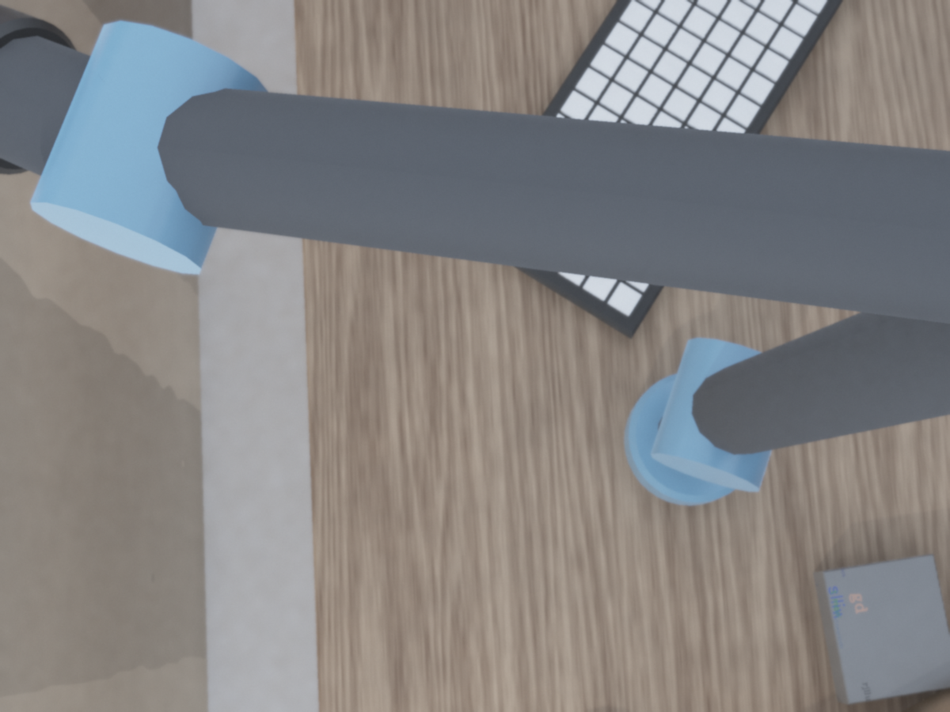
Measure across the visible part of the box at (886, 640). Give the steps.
True size ≈ 8.2 cm
Edge pixels: (874, 563), (896, 696)
Apparent size = sqrt((896 - 874)^2 + (696 - 563)^2) = 135 px
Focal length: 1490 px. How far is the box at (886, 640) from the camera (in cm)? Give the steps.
Distance from the camera = focal length * true size / apparent size = 1490 * 8.2 / 135 = 90.5 cm
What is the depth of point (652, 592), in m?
0.96
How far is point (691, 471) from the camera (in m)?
0.85
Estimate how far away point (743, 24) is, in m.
1.01
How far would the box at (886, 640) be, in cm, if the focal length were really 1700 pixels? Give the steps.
Distance from the camera = focal length * true size / apparent size = 1700 * 8.2 / 135 = 103.3 cm
